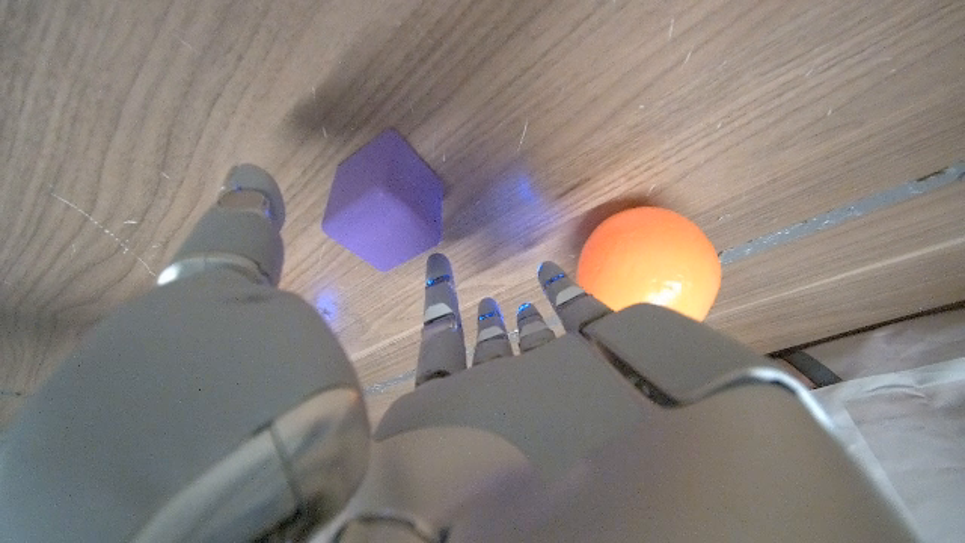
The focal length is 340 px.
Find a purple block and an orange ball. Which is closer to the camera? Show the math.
Purple block: pixel (383, 210), depth ≈ 14.4 cm
Orange ball: pixel (649, 257), depth ≈ 16.5 cm
Comparison: 14.4 < 16.5
Closer: purple block
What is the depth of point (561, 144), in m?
0.170
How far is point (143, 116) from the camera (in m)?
0.150
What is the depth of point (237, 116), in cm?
15.2
